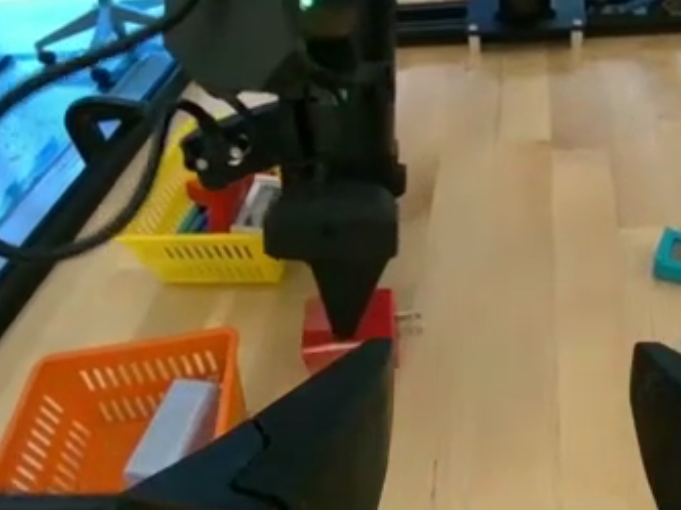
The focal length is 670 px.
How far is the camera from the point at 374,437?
89 mm

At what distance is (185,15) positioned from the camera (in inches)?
11.04

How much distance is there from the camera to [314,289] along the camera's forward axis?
47.3cm

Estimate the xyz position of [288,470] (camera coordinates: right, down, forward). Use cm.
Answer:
(-0.5, 2.1, 6.5)

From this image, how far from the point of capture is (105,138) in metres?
0.691

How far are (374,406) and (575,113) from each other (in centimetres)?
54.4

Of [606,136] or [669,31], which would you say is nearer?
[606,136]

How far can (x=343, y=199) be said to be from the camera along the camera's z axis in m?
0.310

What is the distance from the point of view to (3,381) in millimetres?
471

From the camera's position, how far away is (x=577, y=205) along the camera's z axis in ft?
1.570

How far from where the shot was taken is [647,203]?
46.4 cm

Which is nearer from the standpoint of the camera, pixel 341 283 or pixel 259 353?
pixel 341 283

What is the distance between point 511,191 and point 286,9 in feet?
0.957

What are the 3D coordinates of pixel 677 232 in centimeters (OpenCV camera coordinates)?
(22.6, -1.5, 41.6)

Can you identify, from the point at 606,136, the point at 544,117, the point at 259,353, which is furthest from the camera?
the point at 544,117

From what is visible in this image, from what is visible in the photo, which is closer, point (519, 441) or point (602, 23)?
point (519, 441)

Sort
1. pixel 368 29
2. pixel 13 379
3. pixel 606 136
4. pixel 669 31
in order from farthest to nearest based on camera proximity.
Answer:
pixel 669 31, pixel 606 136, pixel 13 379, pixel 368 29

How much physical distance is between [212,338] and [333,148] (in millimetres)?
126

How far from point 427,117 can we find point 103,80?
2.573 m

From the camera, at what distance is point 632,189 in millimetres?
479

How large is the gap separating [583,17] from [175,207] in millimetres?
445

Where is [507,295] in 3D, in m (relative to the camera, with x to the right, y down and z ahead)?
(0.111, 0.027, 0.428)

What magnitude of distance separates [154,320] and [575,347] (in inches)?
11.21
